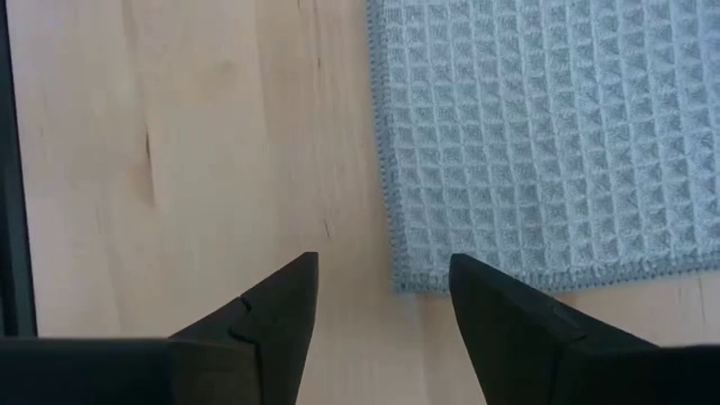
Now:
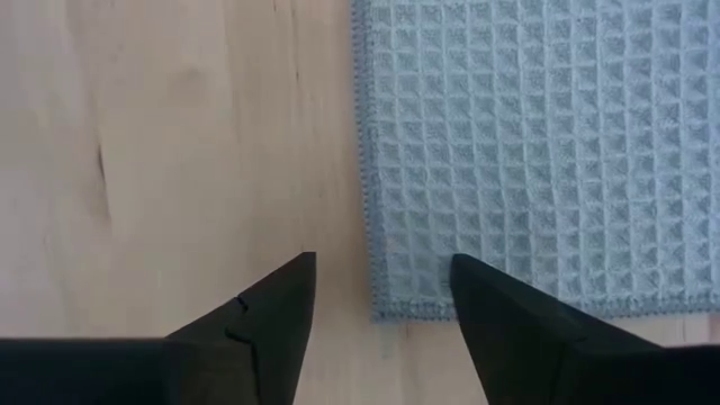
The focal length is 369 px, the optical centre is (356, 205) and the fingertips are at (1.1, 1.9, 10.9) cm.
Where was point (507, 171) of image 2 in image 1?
[514, 148]
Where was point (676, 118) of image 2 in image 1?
[673, 83]
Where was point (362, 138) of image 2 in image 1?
[379, 124]
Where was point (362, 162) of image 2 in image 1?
[380, 145]
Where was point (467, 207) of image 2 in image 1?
[478, 182]
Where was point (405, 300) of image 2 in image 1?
[424, 272]
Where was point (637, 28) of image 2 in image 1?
[628, 6]
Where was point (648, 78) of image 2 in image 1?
[642, 49]
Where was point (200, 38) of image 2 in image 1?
[233, 37]
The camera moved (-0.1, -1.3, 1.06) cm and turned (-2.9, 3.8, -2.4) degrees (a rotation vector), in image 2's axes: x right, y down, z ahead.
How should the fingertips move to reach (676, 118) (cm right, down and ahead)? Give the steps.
Match in image 1: (673, 83)
Lens distortion: small
Corrected for the turn = (673, 83) rotated by (2.9, -3.8, 2.4) degrees = (642, 82)
Shift in y = 82 − 118 = -36 px
Pixels from centre = 82 − 205 = -123 px
Depth = (focal length × move down − pixels from centre × move ahead) / shift = (369 × (-1.3) − (-123) × 1.06) / (-36) = (-479.7 − (-130.38)) / (-36) = -349.32 / (-36) = 9.7 cm
Right of the camera ≈ 8.6 cm
Down from the camera ≈ -2.3 cm
Offset = (right, down, depth) − fingertips = (8.6, -2.3, 9.7) − (1.1, 1.9, 10.9) = (7.5, -4.2, -1.2) cm
Is that point where the fingertips would close? no
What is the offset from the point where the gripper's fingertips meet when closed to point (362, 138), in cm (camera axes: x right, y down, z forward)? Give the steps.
Match in image 1: (379, 124)
Lens distortion: small
Corrected for the turn = (379, 124) rotated by (2.9, -3.8, 2.4) degrees = (358, 105)
Shift in y = 105 − 138 = -33 px
Pixels from centre = 105 − 205 = -100 px
Depth = (focal length × move down − pixels from centre × move ahead) / shift = (369 × (-1.3) − (-100) × 1.06) / (-33) = (-479.7 − (-106)) / (-33) = -373.7 / (-33) = 11.3 cm
Right of the camera = (x − centre x) × depth / focal length = (362 − 356) × 11.3 / 369 = 0.2 cm
Down from the camera = (y − centre y) × depth / focal length = (138 − 205) × 11.3 / 369 = -2.1 cm
Offset = (right, down, depth) − fingertips = (0.2, -2.1, 11.3) − (1.1, 1.9, 10.9) = (-0.9, -4.0, 0.4) cm
Is that point where the fingertips would close? no
